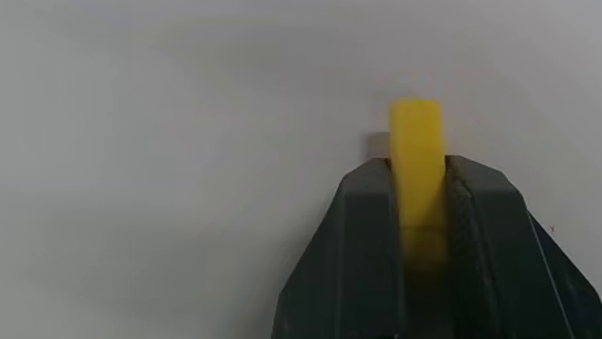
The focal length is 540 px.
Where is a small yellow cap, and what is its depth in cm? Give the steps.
Location: (417, 149)
Edges: (415, 97), (419, 275)
Apparent size = √((419 - 415)² + (275 - 97)²) = 178 px
True size ≈ 3.1 cm
Depth = focal length · true size / apparent size = 540 · 3.1 / 178 = 9.4 cm
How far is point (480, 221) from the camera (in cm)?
7.2
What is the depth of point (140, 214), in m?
0.097
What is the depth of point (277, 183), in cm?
9.9
